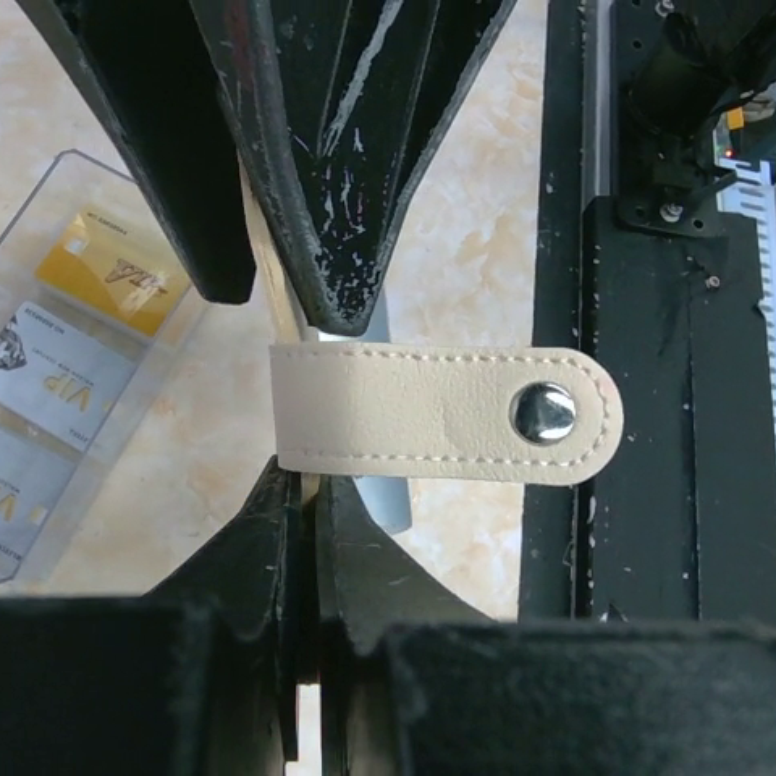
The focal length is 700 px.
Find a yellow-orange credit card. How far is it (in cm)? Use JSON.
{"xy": [117, 274], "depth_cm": 38.4}
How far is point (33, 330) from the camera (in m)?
0.377
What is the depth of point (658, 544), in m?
0.394
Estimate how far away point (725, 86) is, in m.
0.416
